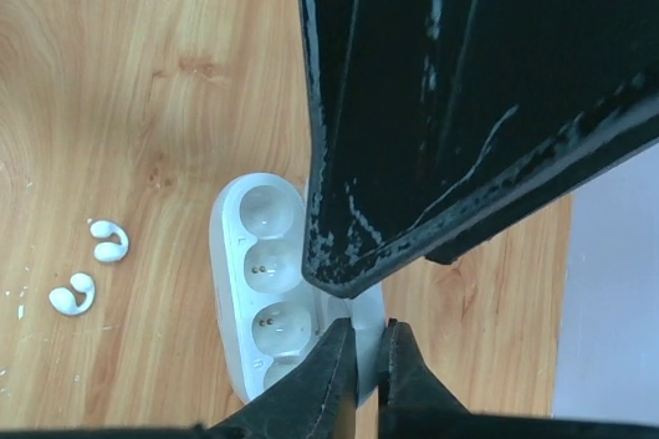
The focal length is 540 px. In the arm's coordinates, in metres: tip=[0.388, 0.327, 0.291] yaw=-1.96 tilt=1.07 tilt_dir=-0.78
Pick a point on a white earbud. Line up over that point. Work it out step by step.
White earbud: at (61, 297)
Spot straight below the gripper: (156, 323)
Error right in the image ≈ -0.059 m
Error up in the image ≈ 0.017 m
Image right, in the arm's axes = (cos(yaw), sin(yaw)) = (cos(-1.96), sin(-1.96)) = (-0.379, -0.925)
Image up, in the arm's axes = (-sin(yaw), cos(yaw)) = (0.925, -0.379)
Move = error right × image right + error up × image up = -0.059 × (-0.379, -0.925) + 0.017 × (0.925, -0.379) = (0.038, 0.048) m
Target = tip + move = (0.388, 0.327) + (0.038, 0.048) = (0.426, 0.375) m
Length of the move = √(0.038² + 0.048²) = 0.061 m
Lined up before the move (within 0.02 m)? 0.061 ≥ 0.02, so no
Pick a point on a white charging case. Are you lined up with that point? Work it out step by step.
White charging case: at (277, 312)
Spot straight below the gripper: (156, 323)
Error right in the image ≈ -0.024 m (as if seen from straight overhead; perspective puts the point's pixel right of the landing spot)
Error up in the image ≈ 0.008 m
Image right, in the arm's axes = (cos(yaw), sin(yaw)) = (cos(-1.96), sin(-1.96)) = (-0.379, -0.925)
Image up, in the arm's axes = (-sin(yaw), cos(yaw)) = (0.925, -0.379)
Move = error right × image right + error up × image up = -0.024 × (-0.379, -0.925) + 0.008 × (0.925, -0.379) = (0.016, 0.019) m
Target = tip + move = (0.388, 0.327) + (0.016, 0.019) = (0.404, 0.346) m
Length of the move = √(0.016² + 0.019²) = 0.025 m
Lined up (within 0.02 m)? 0.025 ≥ 0.02, so no
